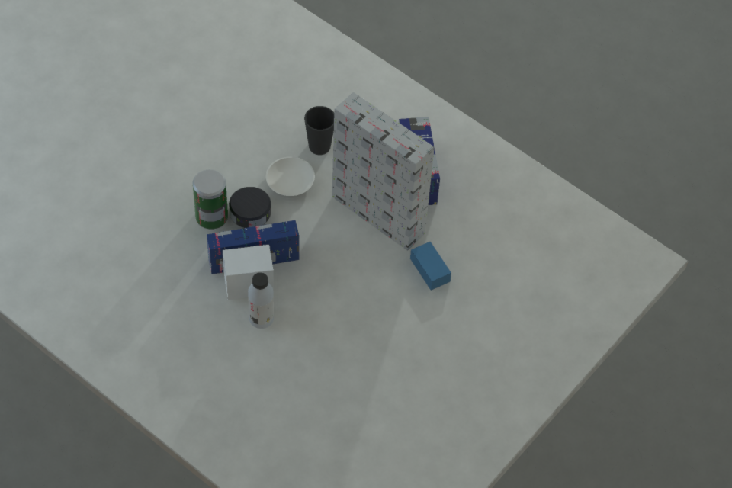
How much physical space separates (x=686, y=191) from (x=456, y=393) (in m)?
1.479

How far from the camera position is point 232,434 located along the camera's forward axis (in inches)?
123.64

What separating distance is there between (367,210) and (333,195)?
3.77 inches

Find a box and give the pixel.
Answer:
[258, 235]

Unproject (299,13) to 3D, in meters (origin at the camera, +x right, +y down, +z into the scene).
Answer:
(-0.148, -0.511, 3.732)

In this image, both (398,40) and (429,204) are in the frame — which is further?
(398,40)

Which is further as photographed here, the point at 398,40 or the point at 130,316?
the point at 398,40

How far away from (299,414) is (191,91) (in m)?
0.815

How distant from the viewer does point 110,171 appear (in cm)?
347.2

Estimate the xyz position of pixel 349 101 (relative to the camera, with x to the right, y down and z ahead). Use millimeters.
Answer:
(-31, -272, 3223)

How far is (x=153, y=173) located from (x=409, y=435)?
0.791m

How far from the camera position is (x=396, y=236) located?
3376 mm

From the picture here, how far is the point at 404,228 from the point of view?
3.332 m

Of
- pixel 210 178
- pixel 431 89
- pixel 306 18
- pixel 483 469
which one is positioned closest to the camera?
pixel 483 469

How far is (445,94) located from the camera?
461.0 cm

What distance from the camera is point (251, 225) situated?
338.9cm

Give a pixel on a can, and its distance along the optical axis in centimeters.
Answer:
[210,199], 330.8 centimeters

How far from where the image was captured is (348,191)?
3388 mm

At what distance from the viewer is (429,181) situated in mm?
3257
